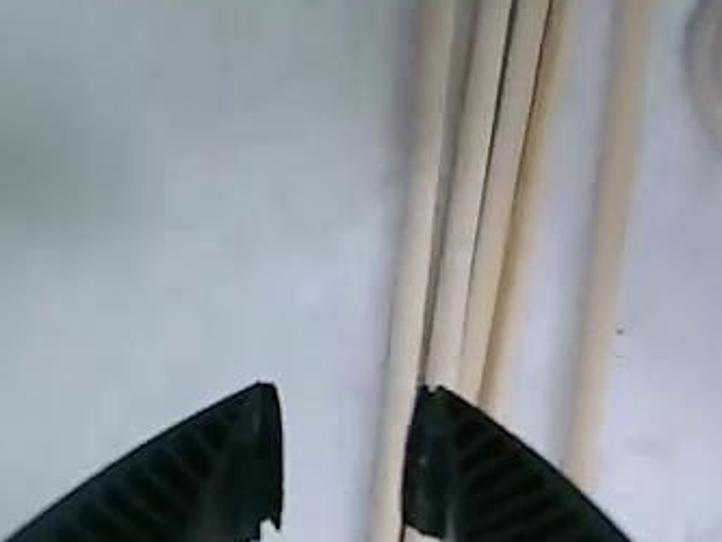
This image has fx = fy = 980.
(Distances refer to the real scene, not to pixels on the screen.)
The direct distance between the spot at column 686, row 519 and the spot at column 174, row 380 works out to 119 mm.
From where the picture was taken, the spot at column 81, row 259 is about 181 mm away.
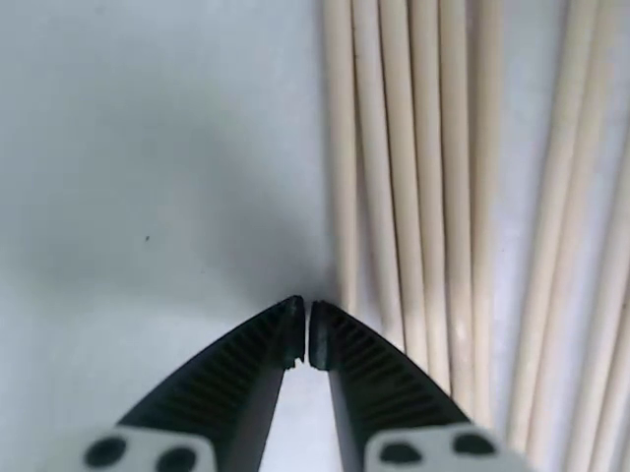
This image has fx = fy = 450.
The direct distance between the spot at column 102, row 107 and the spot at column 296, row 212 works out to 60 mm.
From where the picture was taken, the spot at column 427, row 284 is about 140 mm away.
